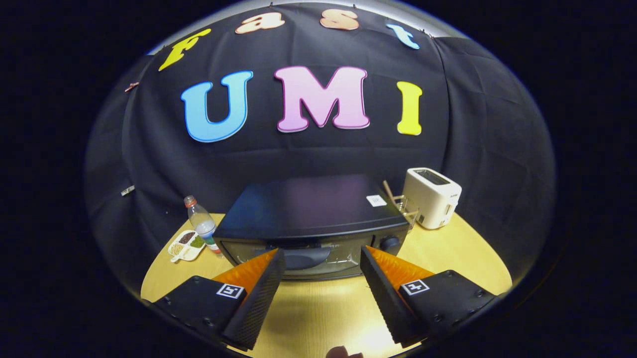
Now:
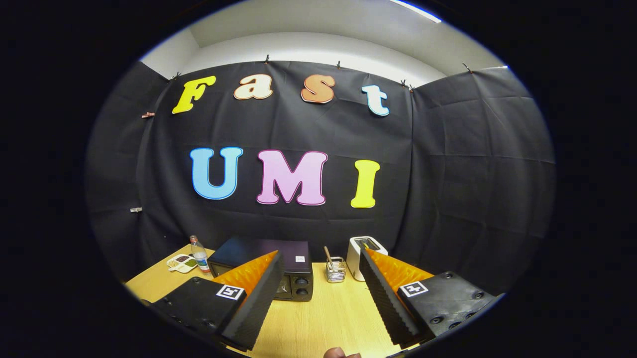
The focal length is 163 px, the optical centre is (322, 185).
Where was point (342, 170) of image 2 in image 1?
[383, 90]
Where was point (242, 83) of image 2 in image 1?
[244, 23]
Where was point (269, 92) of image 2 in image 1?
[281, 22]
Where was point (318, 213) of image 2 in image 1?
[361, 139]
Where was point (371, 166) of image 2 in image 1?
[414, 90]
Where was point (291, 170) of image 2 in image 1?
[323, 86]
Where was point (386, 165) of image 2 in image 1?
[428, 92]
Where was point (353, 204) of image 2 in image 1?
[400, 129]
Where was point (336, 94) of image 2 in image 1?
[361, 24]
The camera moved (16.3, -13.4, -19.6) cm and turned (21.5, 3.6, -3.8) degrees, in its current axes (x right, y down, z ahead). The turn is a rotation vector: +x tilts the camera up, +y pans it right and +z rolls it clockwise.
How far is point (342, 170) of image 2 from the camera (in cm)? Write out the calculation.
Match in image 1: (383, 90)
Lens distortion: too large to triangulate
Depth by eye ≈ 99.6 cm
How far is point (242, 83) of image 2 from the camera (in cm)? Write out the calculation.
Match in image 1: (244, 23)
Lens distortion: too large to triangulate
Depth by eye ≈ 84.6 cm
